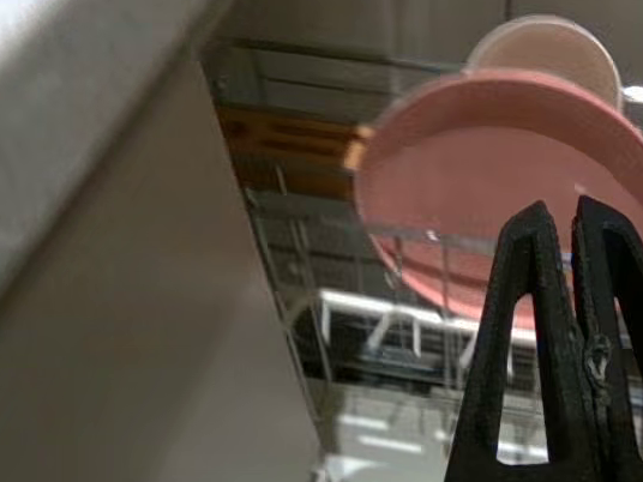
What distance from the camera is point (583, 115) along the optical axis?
0.42m

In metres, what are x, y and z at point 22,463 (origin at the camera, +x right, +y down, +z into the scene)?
(-0.078, 0.060, 0.230)

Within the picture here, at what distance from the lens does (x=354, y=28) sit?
595 mm

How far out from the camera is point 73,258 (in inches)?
9.14

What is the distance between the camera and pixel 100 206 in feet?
0.79

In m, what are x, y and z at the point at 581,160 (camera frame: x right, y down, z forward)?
(0.148, -0.047, 0.433)

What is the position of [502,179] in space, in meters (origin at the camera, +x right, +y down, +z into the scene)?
(0.107, -0.038, 0.460)

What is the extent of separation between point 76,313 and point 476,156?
0.28m

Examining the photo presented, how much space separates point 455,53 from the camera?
2.242ft

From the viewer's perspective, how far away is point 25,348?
22.2 centimetres

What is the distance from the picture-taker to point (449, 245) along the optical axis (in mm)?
462

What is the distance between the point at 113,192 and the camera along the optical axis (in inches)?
9.62

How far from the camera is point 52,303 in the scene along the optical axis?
0.744 feet
